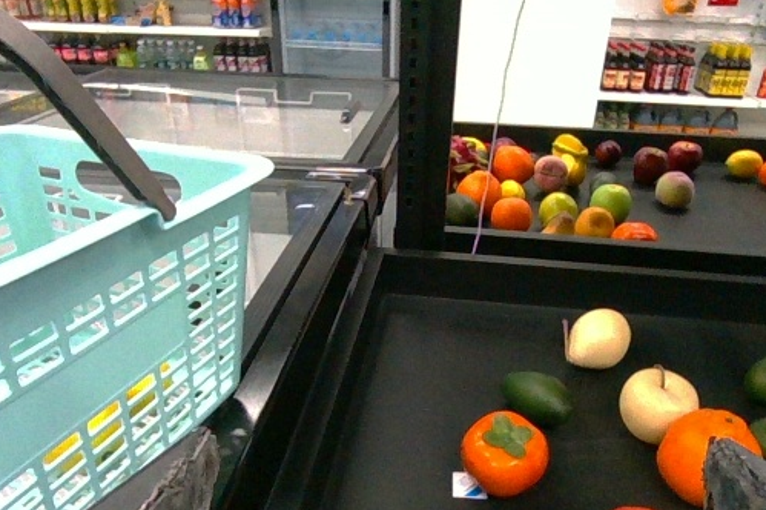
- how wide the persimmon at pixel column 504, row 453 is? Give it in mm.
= 86
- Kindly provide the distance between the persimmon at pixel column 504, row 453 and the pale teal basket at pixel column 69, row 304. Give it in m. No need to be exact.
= 0.42
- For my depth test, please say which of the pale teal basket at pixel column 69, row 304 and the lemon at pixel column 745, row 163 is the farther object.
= lemon
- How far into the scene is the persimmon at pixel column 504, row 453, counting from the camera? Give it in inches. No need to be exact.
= 24
